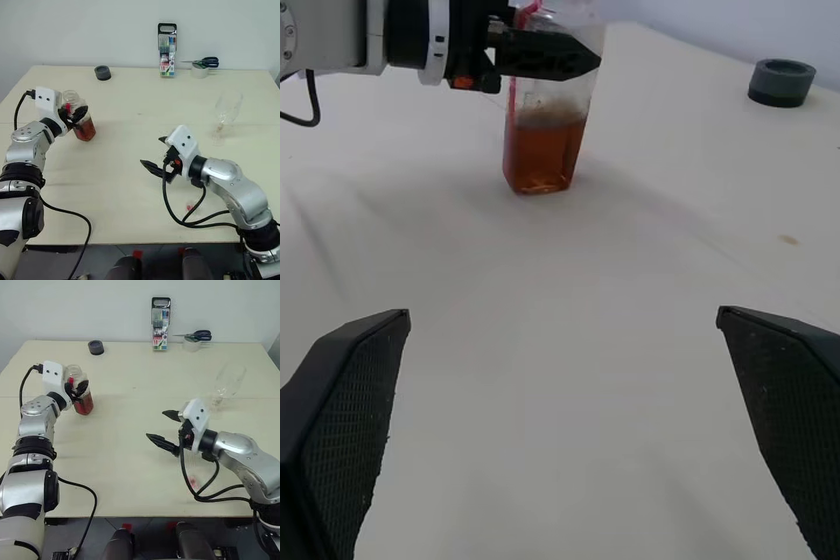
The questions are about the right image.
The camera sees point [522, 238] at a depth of 13.0 inches.
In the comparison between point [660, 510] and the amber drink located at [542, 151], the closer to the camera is point [660, 510].
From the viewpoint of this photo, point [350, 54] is 10.4 inches away.
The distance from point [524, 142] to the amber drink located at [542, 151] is 0.6 inches.
